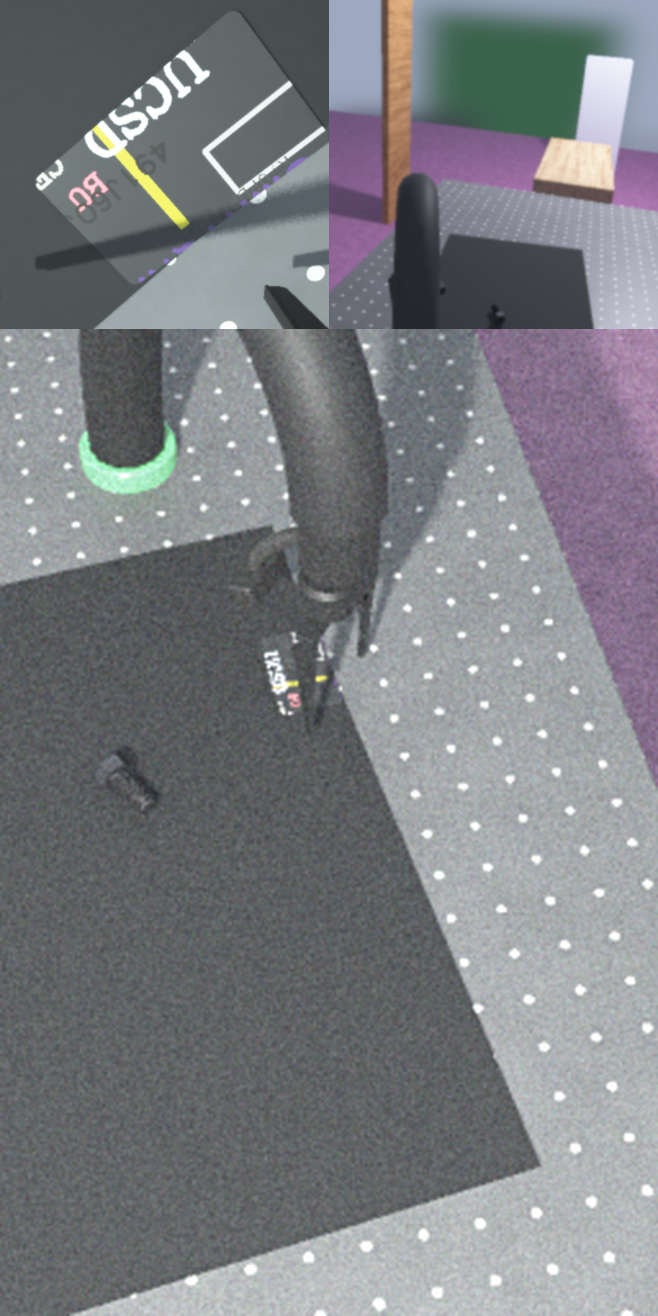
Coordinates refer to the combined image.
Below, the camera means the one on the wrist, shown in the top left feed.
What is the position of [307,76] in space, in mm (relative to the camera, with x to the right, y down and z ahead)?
(45, -28, 104)

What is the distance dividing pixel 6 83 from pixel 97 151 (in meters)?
0.04

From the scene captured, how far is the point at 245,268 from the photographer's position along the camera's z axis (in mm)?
123

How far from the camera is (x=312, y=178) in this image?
4.55 inches

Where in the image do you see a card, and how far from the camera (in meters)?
[184, 151], 0.106 meters

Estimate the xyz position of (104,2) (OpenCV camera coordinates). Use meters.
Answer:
(-0.018, -0.049, 0.092)

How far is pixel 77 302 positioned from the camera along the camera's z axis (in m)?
0.12

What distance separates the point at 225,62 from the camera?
0.327 ft

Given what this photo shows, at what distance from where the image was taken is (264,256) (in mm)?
122

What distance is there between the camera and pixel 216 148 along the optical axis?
10.7 centimetres

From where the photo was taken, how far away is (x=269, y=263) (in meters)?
0.12

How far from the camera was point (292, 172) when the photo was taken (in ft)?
0.38
